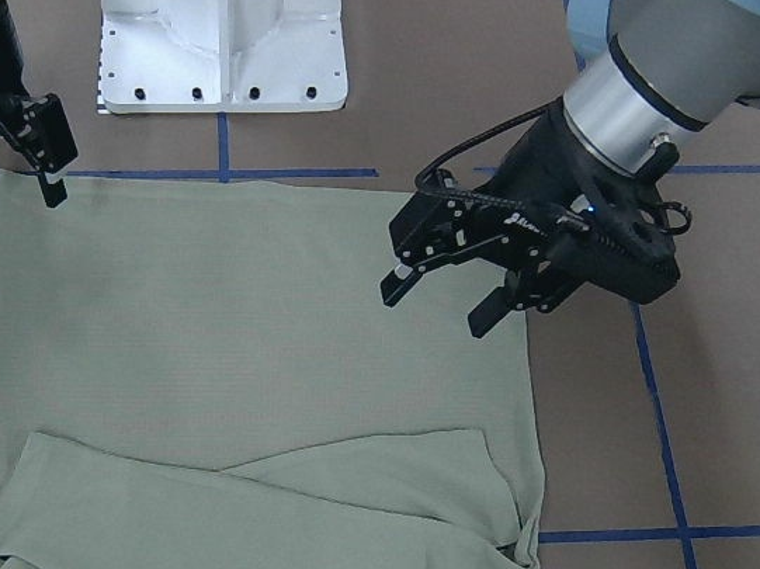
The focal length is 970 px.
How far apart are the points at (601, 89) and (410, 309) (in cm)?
39.8
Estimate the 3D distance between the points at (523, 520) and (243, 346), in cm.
30.1
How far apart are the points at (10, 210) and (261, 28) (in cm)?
33.1
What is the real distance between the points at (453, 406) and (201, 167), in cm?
36.5
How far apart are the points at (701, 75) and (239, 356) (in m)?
0.492
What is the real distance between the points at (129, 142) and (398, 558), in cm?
51.8
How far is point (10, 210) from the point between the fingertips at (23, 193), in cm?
6.8
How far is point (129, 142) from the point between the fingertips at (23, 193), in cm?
16.1
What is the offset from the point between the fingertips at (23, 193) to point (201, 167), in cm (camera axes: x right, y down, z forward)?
15.5, -5.1, 10.7
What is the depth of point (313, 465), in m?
0.858
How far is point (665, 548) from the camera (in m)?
0.851
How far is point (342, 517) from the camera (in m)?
0.842
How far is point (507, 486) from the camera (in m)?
0.859
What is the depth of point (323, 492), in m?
0.850
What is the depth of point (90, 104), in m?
1.025
